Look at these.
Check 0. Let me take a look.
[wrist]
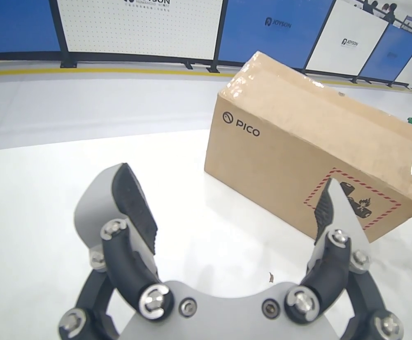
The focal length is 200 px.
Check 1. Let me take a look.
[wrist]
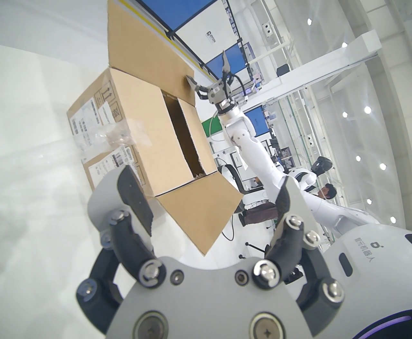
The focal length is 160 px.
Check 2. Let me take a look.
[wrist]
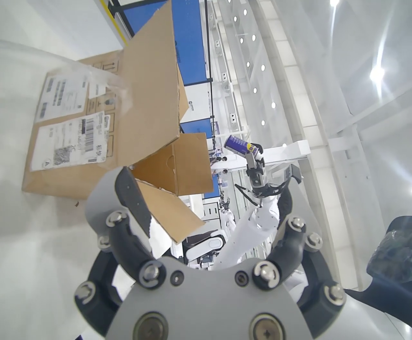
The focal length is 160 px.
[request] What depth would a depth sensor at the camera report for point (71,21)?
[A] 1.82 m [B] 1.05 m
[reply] [B]
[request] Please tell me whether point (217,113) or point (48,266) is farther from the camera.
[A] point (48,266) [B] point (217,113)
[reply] [B]
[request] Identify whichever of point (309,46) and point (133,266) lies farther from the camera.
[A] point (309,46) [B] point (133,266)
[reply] [A]
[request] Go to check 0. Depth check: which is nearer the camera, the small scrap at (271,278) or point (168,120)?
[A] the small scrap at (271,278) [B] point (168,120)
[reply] [A]
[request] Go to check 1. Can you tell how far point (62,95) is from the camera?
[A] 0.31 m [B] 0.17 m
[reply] [A]
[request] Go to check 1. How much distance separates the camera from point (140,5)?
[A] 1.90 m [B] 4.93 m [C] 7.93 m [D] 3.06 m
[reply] [A]
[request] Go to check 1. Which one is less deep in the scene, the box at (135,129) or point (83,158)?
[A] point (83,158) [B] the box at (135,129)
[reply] [B]
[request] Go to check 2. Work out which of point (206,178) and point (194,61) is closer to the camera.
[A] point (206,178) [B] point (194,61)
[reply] [A]
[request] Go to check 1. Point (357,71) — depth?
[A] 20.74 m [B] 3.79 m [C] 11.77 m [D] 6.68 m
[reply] [B]
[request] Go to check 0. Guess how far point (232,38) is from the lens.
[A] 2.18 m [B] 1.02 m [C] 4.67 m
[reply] [A]
